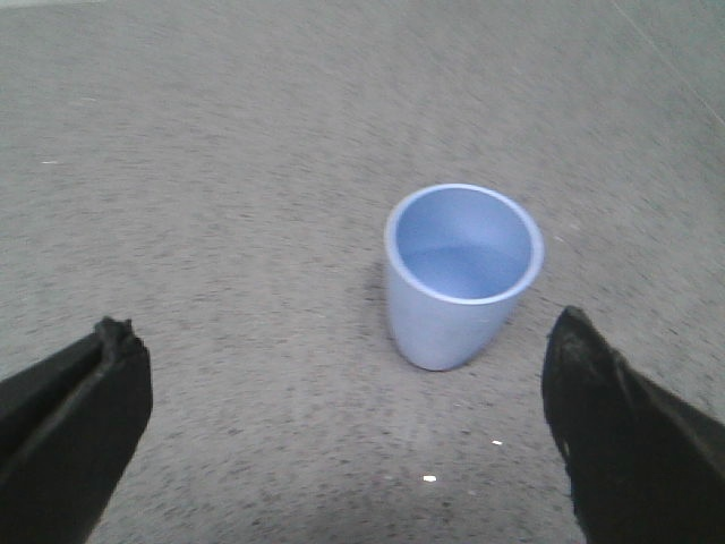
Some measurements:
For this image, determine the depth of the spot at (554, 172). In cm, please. 46.8
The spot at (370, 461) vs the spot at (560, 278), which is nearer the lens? spot at (370, 461)
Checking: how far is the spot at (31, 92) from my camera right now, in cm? 51.7
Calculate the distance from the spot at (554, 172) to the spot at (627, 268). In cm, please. 10.4
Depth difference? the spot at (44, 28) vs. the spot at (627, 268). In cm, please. 17.5
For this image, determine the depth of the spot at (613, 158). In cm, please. 48.0
